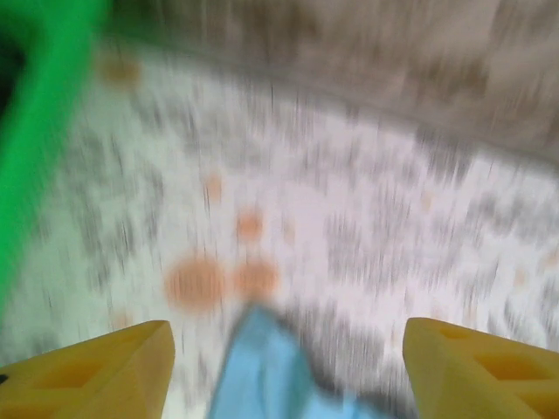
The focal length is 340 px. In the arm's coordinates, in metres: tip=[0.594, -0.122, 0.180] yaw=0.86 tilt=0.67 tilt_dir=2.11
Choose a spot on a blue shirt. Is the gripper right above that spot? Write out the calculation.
Blue shirt: at (262, 367)
Spot straight below the gripper: (235, 296)
Gap right in the picture ~ 0.019 m
Gap up in the picture ~ -0.050 m
Picture right, in the arm's axes = (cos(yaw), sin(yaw)) = (cos(0.86), sin(0.86)) = (0.652, 0.758)
Picture up, in the arm's axes = (-sin(yaw), cos(yaw)) = (-0.758, 0.652)
Move = gap right * picture right + gap up * picture up = 0.019 * (0.652, 0.758) + (-0.050) * (-0.758, 0.652) = (0.050, -0.018) m
Goal = tip + move = (0.594, -0.122) + (0.050, -0.018) = (0.644, -0.140) m
Distance to move = sqrt(0.050**2 + (-0.018)**2) = 0.053 m
Lined up (within 0.02 m)? 0.053 >= 0.02, so no
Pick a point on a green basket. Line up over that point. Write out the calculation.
Green basket: at (35, 139)
Spot straight below the gripper: (235, 296)
Gap right in the picture ~ -0.092 m
Gap up in the picture ~ 0.071 m
Picture right, in the arm's axes = (cos(yaw), sin(yaw)) = (cos(0.86), sin(0.86)) = (0.652, 0.758)
Picture up, in the arm's axes = (-sin(yaw), cos(yaw)) = (-0.758, 0.652)
Move = gap right * picture right + gap up * picture up = -0.092 * (0.652, 0.758) + 0.071 * (-0.758, 0.652) = (-0.114, -0.023) m
Goal = tip + move = (0.594, -0.122) + (-0.114, -0.023) = (0.480, -0.145) m
Distance to move = sqrt((-0.114)**2 + (-0.023)**2) = 0.116 m
Already lined up (within 0.02 m)? 0.116 >= 0.02, so no
